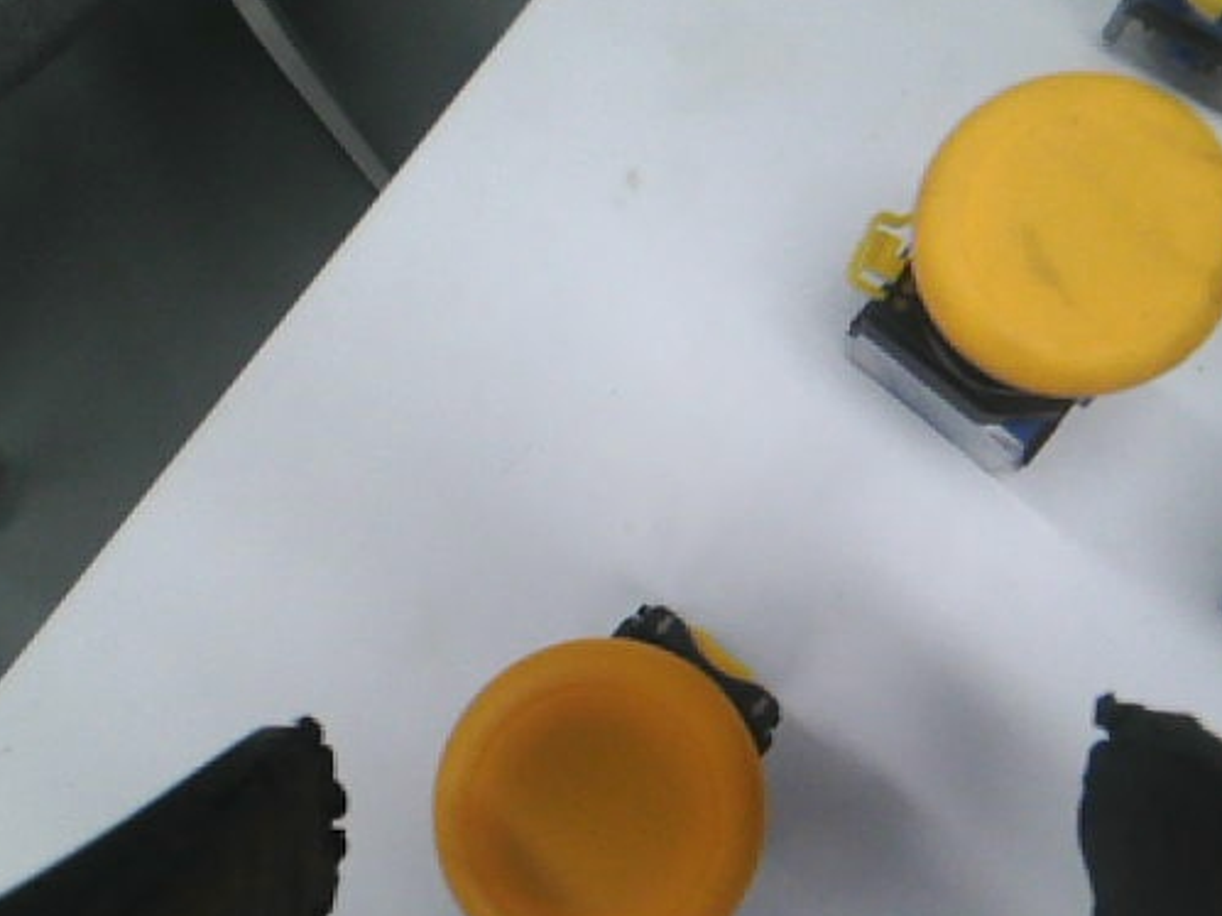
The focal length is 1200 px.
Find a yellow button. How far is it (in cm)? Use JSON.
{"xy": [601, 809], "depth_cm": 13.6}
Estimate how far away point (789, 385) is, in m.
0.214
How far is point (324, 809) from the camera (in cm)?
11.1
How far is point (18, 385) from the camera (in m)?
1.002
